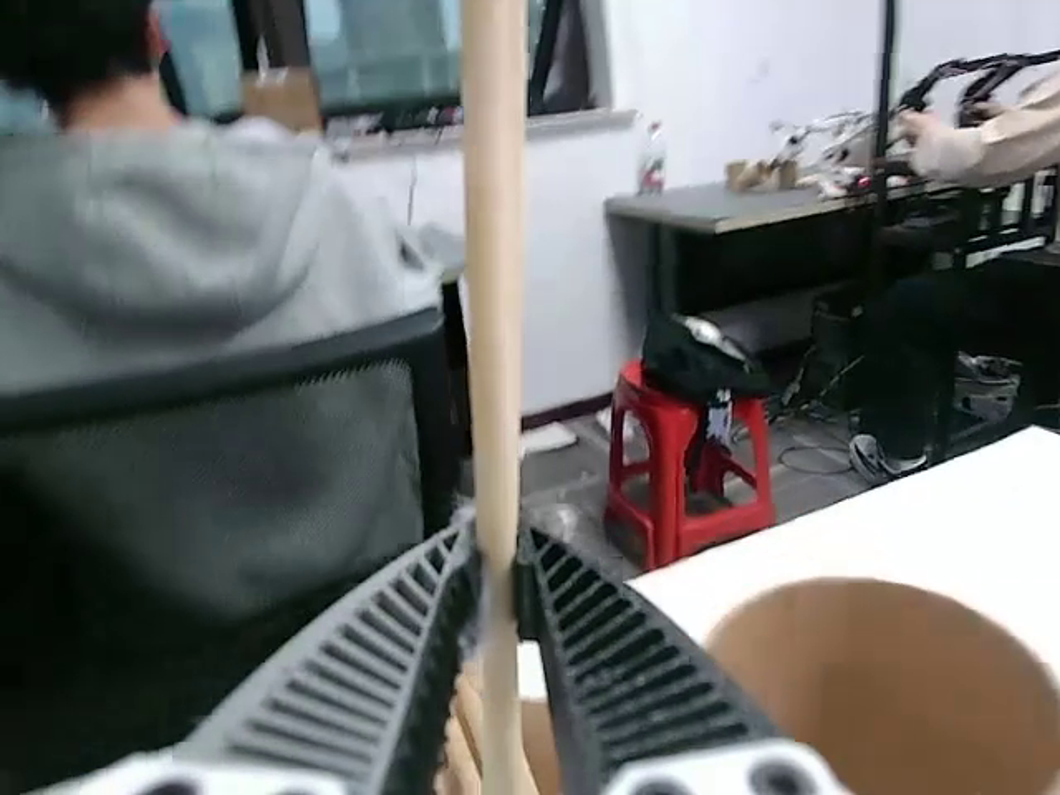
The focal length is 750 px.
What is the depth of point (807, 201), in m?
1.872
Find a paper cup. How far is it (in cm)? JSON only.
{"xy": [911, 691], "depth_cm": 18.4}
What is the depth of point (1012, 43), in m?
2.370
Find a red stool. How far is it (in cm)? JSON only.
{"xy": [674, 534], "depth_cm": 155.6}
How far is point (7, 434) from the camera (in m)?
0.449
